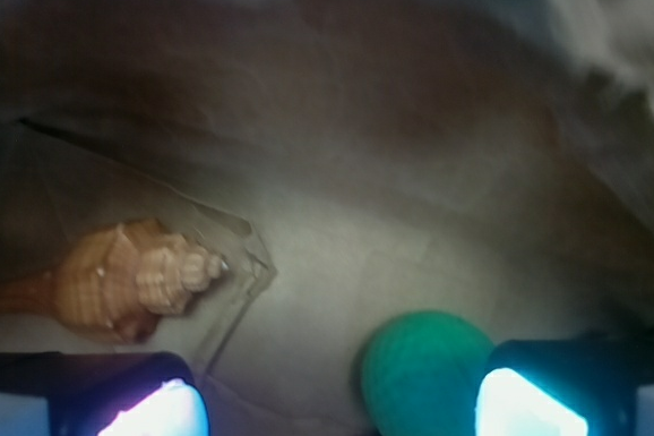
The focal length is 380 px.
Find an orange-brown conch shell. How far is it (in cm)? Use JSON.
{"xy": [128, 274], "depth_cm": 9.4}
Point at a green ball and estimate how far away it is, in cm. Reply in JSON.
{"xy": [422, 366], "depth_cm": 10.1}
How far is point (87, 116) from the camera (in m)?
0.110
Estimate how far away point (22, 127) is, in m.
0.113
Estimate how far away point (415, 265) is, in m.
0.129
